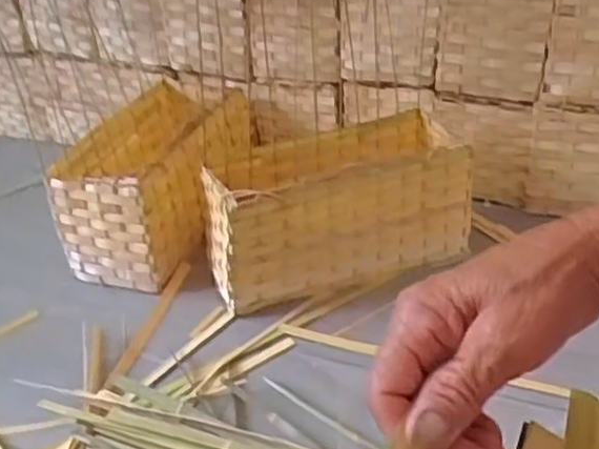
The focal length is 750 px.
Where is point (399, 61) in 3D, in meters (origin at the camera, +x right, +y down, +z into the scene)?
(0.190, -0.308, 1.416)

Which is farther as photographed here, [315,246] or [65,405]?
[315,246]

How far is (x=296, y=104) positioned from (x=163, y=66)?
1.044 feet

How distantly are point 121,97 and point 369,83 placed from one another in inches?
22.35

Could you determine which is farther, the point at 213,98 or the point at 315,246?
the point at 213,98

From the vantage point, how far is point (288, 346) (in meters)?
1.16

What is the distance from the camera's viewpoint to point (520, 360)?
31.9cm

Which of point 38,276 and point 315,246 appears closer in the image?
point 315,246

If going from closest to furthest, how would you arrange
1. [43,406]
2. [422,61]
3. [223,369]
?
[43,406]
[223,369]
[422,61]

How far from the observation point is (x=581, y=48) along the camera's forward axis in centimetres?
126.4

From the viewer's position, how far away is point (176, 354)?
1.14 metres

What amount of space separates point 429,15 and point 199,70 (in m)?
0.50

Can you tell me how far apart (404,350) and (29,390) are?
2.819ft

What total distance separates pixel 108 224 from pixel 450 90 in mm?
666

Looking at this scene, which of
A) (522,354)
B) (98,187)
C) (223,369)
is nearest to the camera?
(522,354)

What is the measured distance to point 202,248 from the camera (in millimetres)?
1390

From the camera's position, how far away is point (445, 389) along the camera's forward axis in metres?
0.33

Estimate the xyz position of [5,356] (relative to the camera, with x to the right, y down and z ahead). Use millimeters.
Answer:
(-443, 200, 1148)

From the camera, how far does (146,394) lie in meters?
1.02

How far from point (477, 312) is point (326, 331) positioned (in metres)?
0.86

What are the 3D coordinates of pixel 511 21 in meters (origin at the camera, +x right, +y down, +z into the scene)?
(0.371, -0.355, 1.306)

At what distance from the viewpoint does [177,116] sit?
1629 millimetres

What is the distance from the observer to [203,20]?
1528 millimetres
